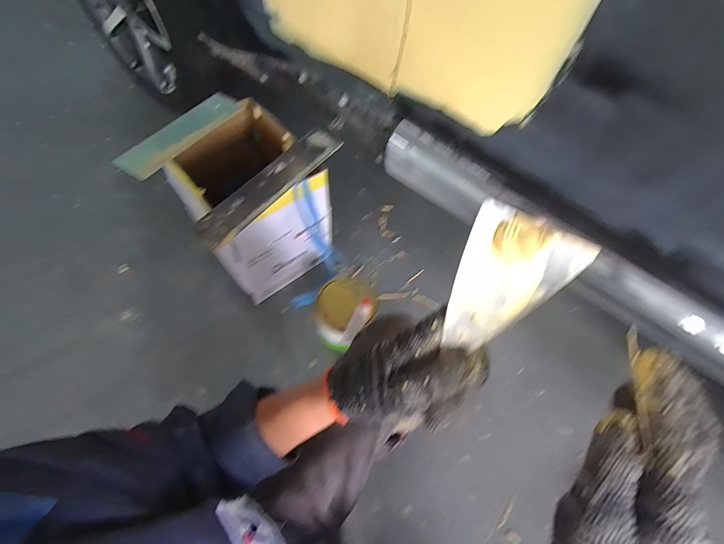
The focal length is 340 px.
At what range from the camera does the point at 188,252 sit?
1.035 metres

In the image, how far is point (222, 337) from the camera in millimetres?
998

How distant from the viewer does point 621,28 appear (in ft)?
1.243

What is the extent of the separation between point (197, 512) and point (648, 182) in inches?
24.42

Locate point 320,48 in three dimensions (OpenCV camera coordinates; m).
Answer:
(-0.080, -0.436, 0.673)

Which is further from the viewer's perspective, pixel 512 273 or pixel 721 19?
pixel 721 19

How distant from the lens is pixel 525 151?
21.38 inches

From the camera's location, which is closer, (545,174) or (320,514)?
(320,514)

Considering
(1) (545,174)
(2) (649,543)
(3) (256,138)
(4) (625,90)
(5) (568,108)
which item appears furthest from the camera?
(3) (256,138)

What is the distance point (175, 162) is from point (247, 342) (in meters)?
0.514

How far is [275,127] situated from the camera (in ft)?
3.068

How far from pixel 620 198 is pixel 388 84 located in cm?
41.8

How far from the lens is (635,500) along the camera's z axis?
0.644 ft

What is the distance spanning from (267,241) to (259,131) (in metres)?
0.334

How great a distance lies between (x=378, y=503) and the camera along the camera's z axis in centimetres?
78.8

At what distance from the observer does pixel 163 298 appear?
1014 mm

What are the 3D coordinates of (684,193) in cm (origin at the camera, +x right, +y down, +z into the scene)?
(41.5, -10.0, 44.3)

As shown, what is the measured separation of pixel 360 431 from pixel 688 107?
0.537m

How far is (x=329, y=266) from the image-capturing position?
3.569 feet

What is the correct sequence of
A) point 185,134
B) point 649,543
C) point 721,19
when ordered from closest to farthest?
1. point 649,543
2. point 721,19
3. point 185,134

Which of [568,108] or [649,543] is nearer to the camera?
[649,543]

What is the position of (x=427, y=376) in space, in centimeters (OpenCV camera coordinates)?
(4.9, 7.8, 25.7)

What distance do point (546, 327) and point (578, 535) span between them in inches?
32.75
